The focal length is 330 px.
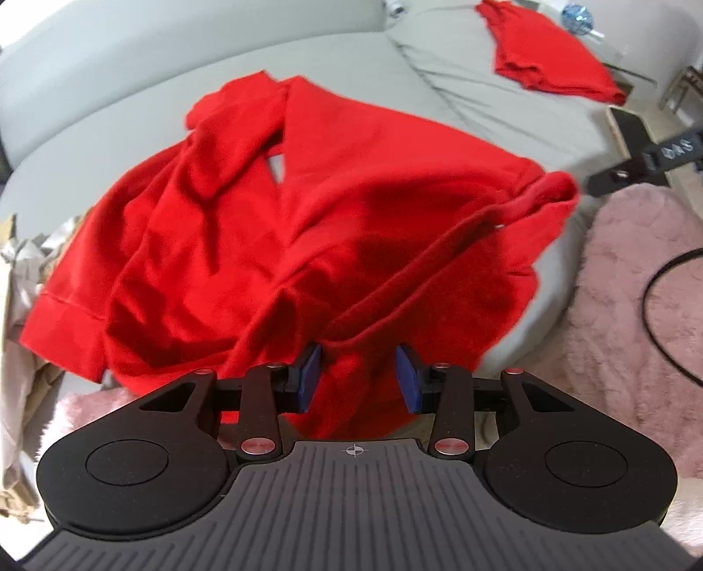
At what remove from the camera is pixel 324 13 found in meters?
0.487

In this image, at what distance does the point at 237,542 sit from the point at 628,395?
0.996ft

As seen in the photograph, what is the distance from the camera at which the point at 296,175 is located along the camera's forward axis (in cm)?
27.1

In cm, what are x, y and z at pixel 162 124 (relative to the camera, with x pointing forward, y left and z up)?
(34.9, 27.0, 20.5)

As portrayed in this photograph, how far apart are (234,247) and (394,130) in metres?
0.215

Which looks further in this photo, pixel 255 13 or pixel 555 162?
pixel 255 13

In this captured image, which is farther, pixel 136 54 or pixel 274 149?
pixel 136 54

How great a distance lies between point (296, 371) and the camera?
108 mm

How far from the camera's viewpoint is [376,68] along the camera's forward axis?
439 mm

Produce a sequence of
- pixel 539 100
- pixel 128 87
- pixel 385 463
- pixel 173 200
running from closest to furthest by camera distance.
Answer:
pixel 385 463
pixel 173 200
pixel 539 100
pixel 128 87

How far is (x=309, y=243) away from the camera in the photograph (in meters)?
0.221

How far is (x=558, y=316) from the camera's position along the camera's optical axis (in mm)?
285

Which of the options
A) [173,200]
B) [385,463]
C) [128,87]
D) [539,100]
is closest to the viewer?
[385,463]

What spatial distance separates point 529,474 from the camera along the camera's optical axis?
1.95 inches

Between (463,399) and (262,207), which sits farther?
(262,207)

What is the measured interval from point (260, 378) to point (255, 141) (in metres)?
0.269

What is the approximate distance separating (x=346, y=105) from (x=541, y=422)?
370mm

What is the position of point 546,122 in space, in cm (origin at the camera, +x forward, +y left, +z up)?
(35.0, -25.0, 20.4)

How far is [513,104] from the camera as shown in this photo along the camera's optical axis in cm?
36.7

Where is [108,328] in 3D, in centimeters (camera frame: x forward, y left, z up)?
(16.5, 16.6, -3.5)

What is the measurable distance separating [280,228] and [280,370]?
0.541ft

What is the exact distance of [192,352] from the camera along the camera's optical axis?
192 mm

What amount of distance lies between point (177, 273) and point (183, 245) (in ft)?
0.080
